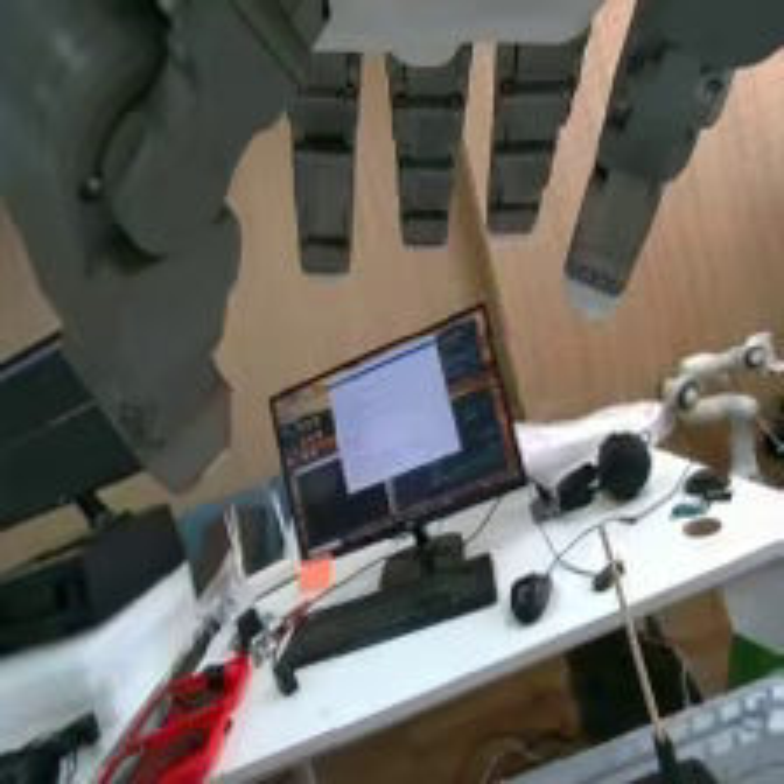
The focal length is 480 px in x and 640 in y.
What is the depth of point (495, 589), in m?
0.88
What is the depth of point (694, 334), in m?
2.61
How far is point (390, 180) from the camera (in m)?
2.73
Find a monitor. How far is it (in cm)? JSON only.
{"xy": [411, 435], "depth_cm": 109.2}
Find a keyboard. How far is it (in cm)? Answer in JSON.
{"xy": [470, 586], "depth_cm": 90.9}
